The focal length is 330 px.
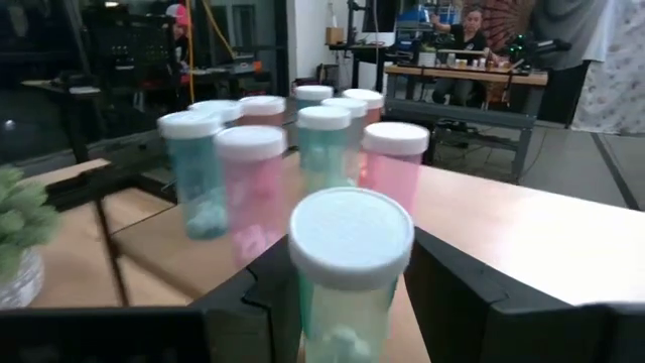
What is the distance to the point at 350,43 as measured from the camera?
3.346 m

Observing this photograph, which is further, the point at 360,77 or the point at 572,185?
the point at 360,77

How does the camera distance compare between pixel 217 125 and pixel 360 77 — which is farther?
pixel 360 77

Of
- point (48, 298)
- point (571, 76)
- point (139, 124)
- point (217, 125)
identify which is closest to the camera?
point (217, 125)

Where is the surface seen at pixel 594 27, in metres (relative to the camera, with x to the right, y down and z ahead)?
(2.799, -1.632, 3.433)

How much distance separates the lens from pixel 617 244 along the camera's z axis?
0.565 feet

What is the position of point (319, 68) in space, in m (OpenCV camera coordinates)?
(-0.153, -1.840, 5.287)

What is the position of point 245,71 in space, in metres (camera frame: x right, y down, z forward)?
(-0.708, -0.933, 2.751)

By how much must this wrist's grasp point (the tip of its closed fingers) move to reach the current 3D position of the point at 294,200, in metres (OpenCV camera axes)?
(-0.033, -0.007, 0.102)

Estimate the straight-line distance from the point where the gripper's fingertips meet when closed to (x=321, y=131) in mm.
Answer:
73

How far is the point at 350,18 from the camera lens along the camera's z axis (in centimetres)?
324.7

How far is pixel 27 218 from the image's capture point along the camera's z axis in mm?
280

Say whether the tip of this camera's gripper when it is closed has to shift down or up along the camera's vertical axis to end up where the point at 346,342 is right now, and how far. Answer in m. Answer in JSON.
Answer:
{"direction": "down", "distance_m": 0.020}

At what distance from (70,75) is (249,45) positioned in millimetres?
2716

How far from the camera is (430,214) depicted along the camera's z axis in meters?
0.200

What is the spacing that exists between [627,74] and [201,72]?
4.626 m

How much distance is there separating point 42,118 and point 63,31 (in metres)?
0.786

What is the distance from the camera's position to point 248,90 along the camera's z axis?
448.1cm

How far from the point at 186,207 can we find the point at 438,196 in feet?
0.517

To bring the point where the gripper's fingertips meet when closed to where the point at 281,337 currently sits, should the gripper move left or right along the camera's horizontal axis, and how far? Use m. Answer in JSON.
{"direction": "left", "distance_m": 0.020}

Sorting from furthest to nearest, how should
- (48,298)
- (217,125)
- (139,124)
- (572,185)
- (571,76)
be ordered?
1. (571,76)
2. (139,124)
3. (572,185)
4. (48,298)
5. (217,125)

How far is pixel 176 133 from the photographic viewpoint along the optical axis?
149 millimetres

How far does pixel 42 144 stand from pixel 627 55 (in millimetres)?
6101

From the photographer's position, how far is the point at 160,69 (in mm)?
2113

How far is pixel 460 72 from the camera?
2.707m

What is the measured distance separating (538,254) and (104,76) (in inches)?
90.25

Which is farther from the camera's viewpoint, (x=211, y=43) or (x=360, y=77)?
(x=360, y=77)
